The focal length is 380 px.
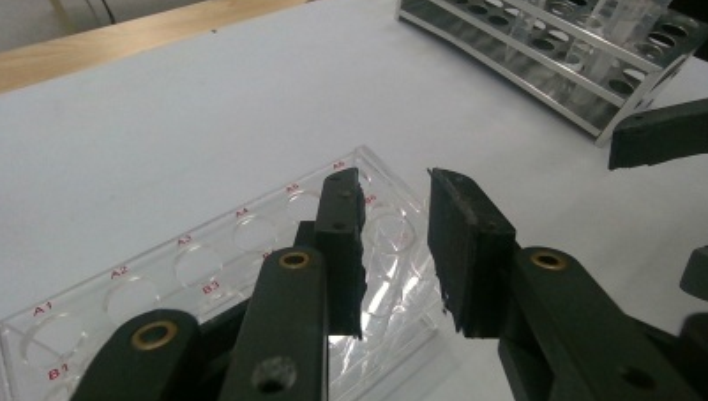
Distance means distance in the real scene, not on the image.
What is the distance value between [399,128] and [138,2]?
1.94 meters

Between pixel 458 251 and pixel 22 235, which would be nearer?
pixel 458 251

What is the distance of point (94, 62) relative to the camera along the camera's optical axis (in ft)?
1.18

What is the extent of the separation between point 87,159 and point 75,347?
0.18m

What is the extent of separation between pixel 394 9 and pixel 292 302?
16.95 inches

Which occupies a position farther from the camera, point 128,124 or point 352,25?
point 352,25

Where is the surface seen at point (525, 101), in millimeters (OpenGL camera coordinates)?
(151, 87, -335)

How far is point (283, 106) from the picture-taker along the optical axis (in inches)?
12.12

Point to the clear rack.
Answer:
[249, 249]

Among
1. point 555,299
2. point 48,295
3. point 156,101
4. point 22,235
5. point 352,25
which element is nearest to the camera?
point 555,299

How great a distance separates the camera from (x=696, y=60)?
1.324 ft

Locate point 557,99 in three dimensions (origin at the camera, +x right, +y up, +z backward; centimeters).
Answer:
(17.0, 8.4, -31.6)

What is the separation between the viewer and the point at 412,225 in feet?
0.52

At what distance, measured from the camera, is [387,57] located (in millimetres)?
363

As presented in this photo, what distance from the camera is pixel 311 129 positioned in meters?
0.29

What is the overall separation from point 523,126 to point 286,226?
241 millimetres

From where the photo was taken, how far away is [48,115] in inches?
11.10

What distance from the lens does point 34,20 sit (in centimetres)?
158.0
